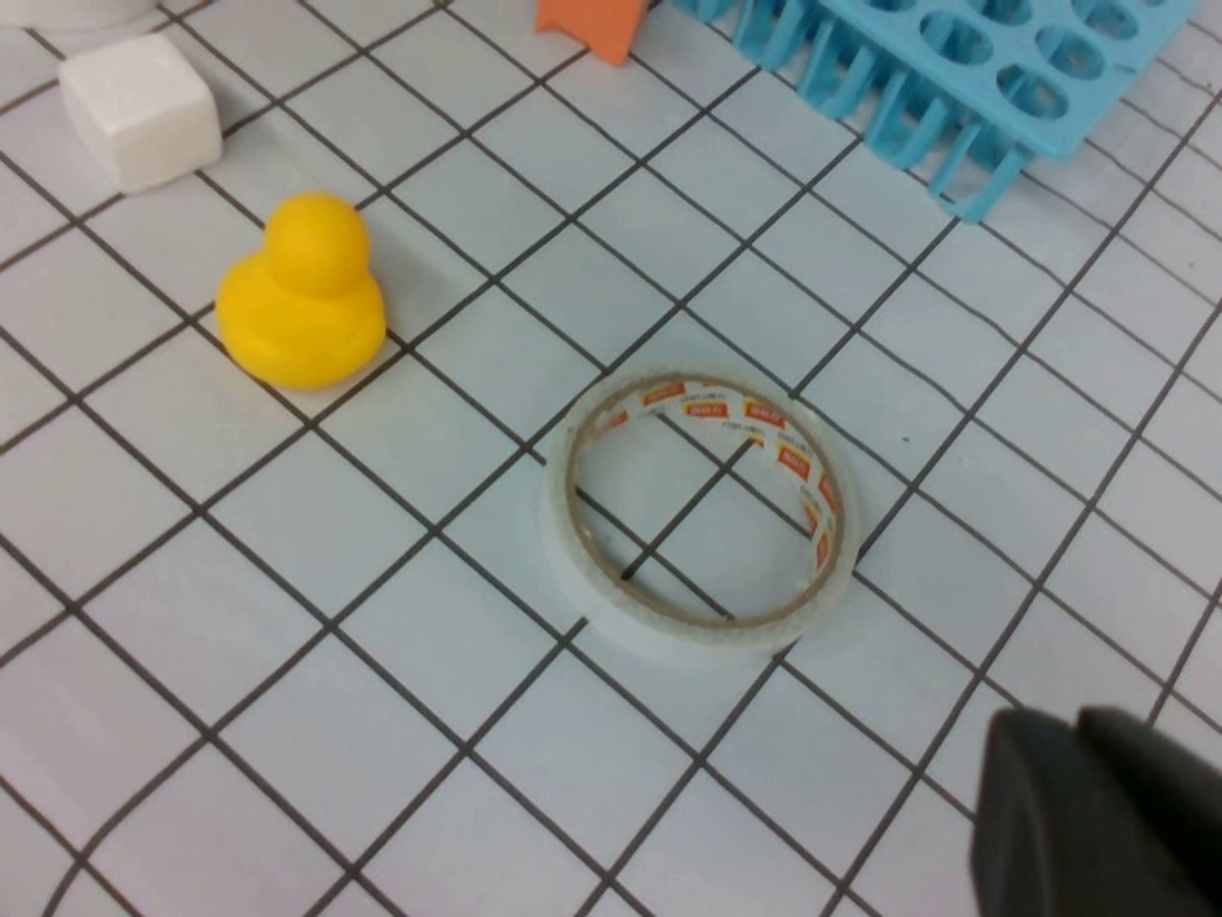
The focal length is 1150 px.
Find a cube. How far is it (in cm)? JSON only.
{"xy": [142, 109], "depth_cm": 33.6}
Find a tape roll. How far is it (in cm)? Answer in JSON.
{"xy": [749, 409], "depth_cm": 35.6}
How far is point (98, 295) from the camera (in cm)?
33.5
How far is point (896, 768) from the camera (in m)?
0.322
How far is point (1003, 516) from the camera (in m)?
0.374
